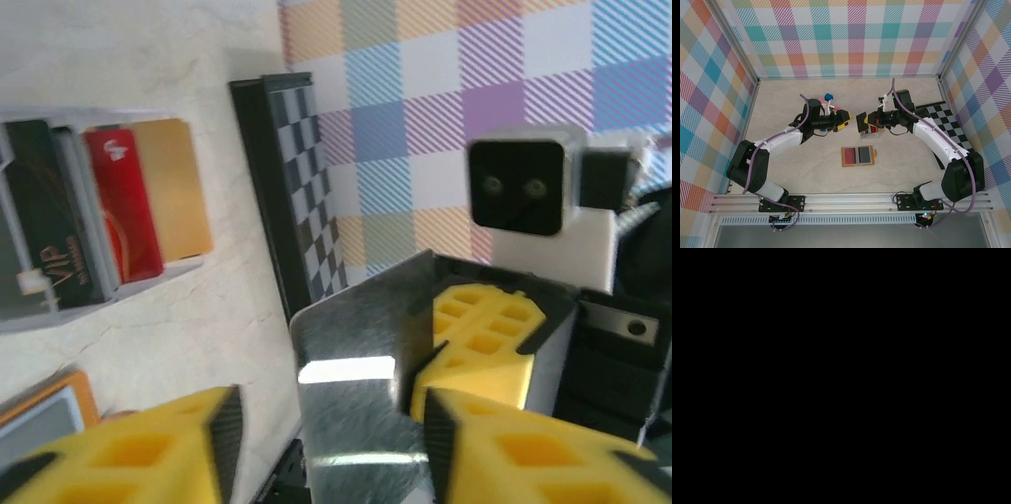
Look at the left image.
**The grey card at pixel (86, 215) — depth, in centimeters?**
20.3 cm.

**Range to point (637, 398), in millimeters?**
153 mm.

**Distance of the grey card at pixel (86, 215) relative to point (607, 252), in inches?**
9.3 in.

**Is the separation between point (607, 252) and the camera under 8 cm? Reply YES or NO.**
NO.

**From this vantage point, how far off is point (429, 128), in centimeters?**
65.1 cm.

